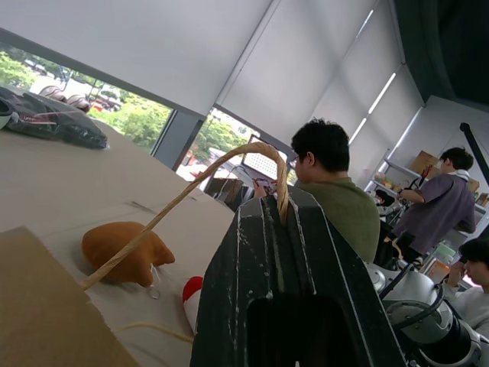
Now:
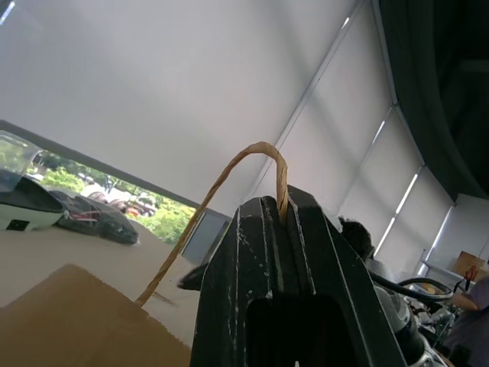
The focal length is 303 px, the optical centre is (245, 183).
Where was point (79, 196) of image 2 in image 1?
[29, 94]
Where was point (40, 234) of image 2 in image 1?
out of view
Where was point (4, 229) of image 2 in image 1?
out of view
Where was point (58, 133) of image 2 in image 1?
out of view
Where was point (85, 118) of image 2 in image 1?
out of view
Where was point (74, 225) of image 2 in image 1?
[29, 130]
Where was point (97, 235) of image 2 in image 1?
[59, 140]
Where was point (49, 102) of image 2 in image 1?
out of view
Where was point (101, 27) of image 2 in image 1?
out of view
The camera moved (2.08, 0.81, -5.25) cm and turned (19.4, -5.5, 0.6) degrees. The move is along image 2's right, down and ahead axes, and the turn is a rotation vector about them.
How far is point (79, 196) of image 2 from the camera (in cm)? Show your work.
Match in image 1: (29, 94)
Lens distortion: small
With the camera's turn undone = (29, 94) rotated by (-19.4, 5.5, -0.6) degrees = (77, 203)
Disparity in y = 203 - 196 = 7 px, too small to triangulate
Depth: about 65.7 cm
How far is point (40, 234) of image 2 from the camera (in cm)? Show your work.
Match in image 1: out of view, so can't triangulate
Depth: about 52.3 cm
